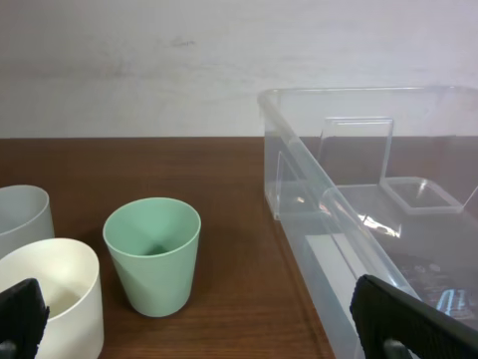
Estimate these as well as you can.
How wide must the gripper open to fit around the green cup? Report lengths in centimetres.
6.6
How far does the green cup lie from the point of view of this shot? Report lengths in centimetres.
30.4
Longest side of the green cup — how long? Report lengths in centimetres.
10.0
